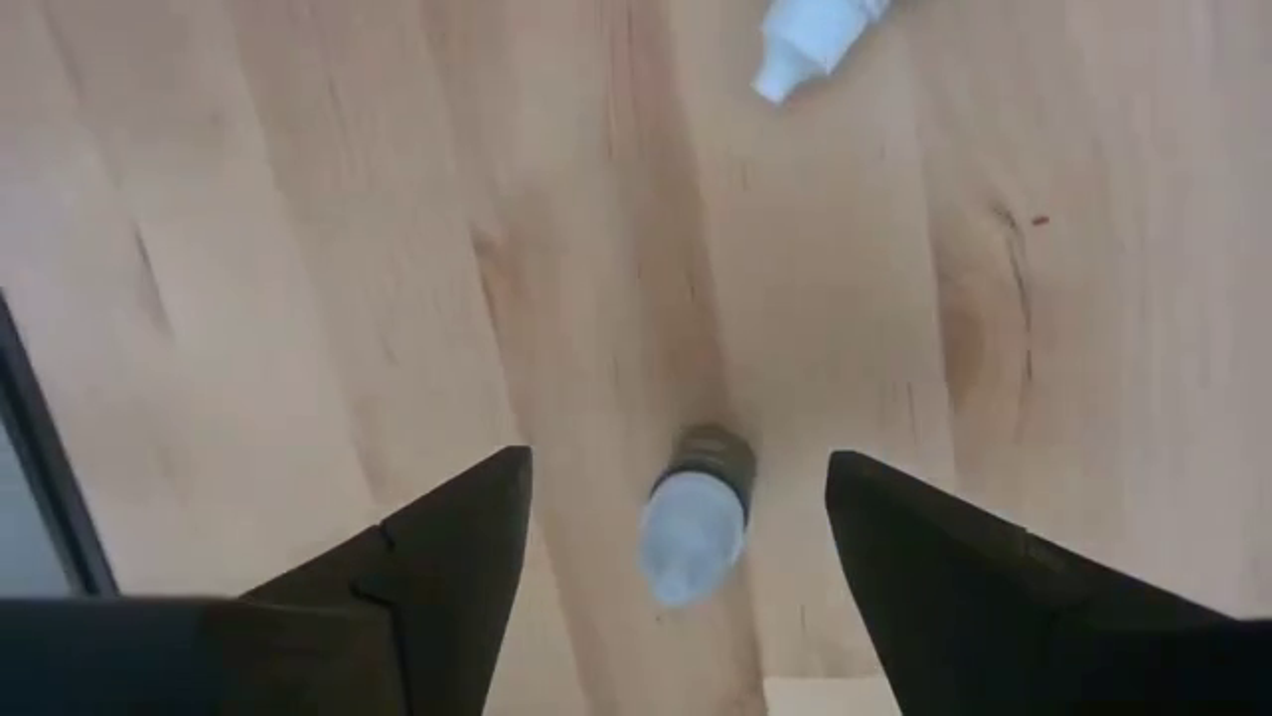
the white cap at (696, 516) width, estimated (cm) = 2
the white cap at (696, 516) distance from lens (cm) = 11
